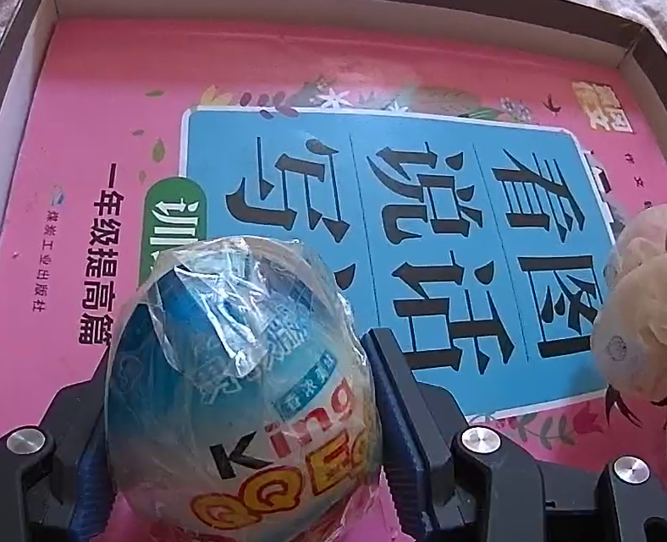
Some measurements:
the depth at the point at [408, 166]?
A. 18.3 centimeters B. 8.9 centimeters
A
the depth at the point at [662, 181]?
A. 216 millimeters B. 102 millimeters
A
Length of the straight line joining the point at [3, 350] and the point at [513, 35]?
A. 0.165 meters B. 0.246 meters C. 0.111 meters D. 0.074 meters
B
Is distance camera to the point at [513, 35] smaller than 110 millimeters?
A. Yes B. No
B
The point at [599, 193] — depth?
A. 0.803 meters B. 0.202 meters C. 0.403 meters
B
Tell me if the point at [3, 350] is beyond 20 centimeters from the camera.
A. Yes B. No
B
